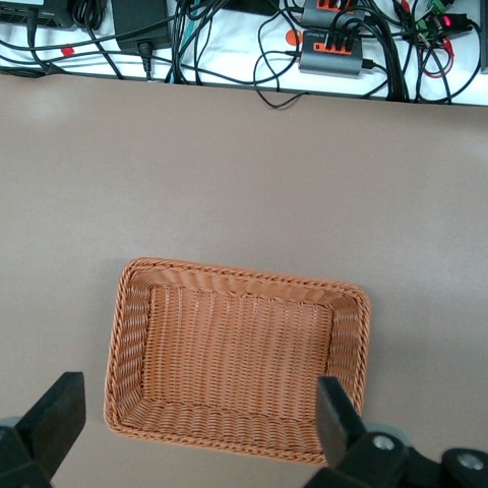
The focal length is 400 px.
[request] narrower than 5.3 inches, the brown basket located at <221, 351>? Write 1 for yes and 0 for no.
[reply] 0
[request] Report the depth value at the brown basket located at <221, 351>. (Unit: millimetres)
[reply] 587 millimetres
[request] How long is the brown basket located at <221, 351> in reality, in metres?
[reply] 0.344 metres
